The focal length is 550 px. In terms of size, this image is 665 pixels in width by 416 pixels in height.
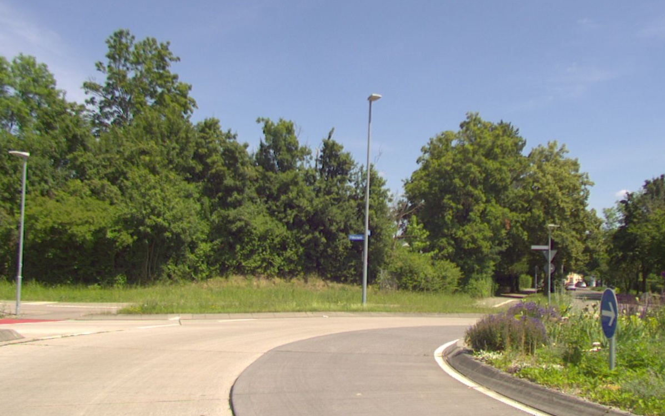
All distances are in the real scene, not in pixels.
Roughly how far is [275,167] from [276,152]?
44.0 inches

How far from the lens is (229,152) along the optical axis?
30.7m

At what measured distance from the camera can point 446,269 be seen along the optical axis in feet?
120

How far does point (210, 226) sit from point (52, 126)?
41.7ft

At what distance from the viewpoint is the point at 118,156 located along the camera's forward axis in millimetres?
34186

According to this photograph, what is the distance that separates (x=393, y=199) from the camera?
34.8 meters

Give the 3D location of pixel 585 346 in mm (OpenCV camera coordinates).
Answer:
(3299, 1751, 7176)

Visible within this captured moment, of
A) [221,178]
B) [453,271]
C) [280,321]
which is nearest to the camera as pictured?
[280,321]

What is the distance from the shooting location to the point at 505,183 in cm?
4719

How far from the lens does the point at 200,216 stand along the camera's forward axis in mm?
32347

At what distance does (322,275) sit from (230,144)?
9.21m

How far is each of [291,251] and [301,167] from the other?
203 inches

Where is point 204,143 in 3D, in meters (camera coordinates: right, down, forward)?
(-7.92, -3.83, 34.57)

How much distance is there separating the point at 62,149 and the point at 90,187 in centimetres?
439

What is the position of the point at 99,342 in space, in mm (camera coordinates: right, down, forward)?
(-4647, 2588, 10819)

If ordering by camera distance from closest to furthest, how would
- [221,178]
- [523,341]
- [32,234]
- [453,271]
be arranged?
[523,341], [32,234], [221,178], [453,271]

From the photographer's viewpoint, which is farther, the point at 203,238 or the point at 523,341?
the point at 203,238

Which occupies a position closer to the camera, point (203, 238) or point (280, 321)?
point (280, 321)

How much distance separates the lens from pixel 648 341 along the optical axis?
6.63m

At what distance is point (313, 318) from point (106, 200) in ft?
58.2

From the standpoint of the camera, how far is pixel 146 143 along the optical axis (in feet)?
109

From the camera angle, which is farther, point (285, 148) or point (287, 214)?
point (285, 148)

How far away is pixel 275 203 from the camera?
110ft
